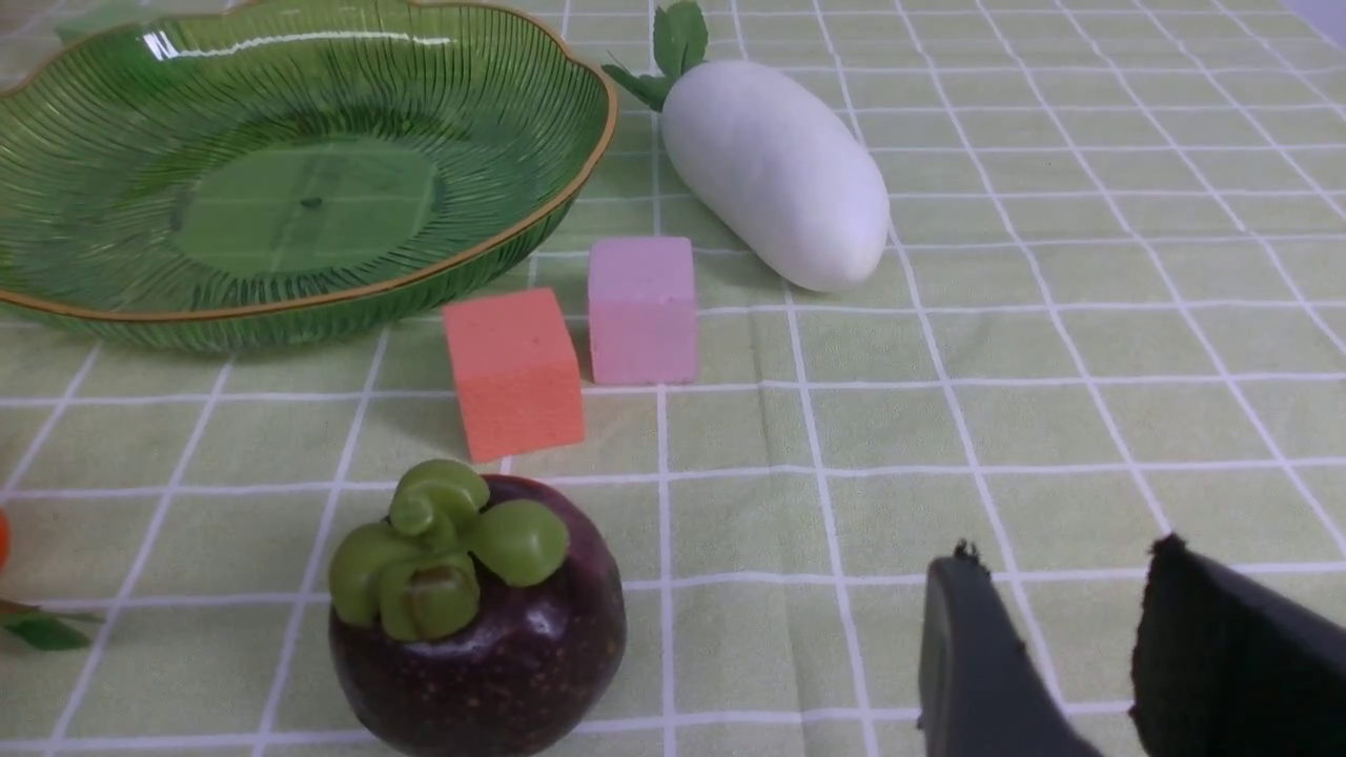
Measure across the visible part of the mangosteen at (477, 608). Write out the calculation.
True size ≈ 6.3 cm
Opposite edges: (331, 608), (624, 608)
Apparent size = 624 - 331 = 293 px
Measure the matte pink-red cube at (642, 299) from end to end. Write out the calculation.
True size ≈ 4.8 cm
Opposite edges: (640, 238), (645, 384)
Apparent size = √((645 - 640)² + (384 - 238)²) = 146 px
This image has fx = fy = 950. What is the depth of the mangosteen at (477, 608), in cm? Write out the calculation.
Distance = focal length × true size / apparent size = 950 × 6.3 / 293 = 20.4 cm
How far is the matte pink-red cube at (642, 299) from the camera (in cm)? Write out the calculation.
Distance = focal length × true size / apparent size = 950 × 4.8 / 146 = 31.2 cm
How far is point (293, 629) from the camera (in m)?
0.248
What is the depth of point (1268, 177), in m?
0.413
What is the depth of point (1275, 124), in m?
0.447
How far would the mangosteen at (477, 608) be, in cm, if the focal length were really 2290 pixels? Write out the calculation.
Distance = focal length × true size / apparent size = 2290 × 6.3 / 293 = 49.2 cm
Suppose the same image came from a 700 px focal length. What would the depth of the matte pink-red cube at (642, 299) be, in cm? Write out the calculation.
Distance = focal length × true size / apparent size = 700 × 4.8 / 146 = 23.0 cm
